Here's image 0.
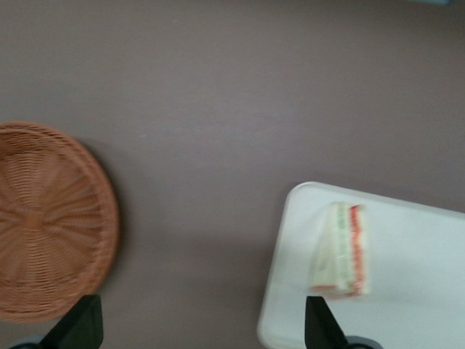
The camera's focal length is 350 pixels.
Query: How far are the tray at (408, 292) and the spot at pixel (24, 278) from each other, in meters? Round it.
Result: 0.60 m
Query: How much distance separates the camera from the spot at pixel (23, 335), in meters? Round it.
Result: 0.55 m
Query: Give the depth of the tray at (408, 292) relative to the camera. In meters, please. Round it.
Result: 0.52 m
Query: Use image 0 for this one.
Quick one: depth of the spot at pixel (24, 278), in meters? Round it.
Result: 0.54 m
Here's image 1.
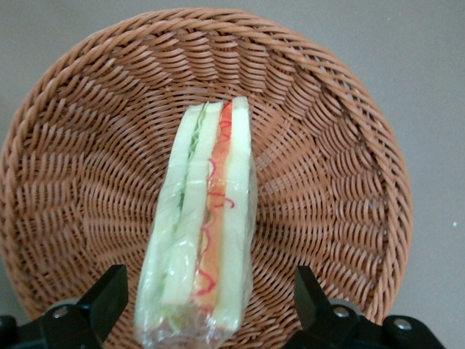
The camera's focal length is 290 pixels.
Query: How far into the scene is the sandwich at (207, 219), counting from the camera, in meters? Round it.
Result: 0.15 m
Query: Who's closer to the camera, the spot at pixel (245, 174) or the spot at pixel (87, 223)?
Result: the spot at pixel (245, 174)
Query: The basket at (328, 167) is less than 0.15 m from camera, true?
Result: no
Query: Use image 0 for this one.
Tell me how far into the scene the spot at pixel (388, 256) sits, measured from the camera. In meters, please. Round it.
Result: 0.53 m
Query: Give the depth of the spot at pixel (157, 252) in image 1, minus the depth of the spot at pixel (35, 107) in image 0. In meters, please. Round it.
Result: -0.42 m
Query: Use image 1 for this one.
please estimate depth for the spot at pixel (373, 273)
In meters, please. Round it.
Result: 0.20 m
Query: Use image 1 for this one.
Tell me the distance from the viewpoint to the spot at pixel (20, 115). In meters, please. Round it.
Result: 0.20 m
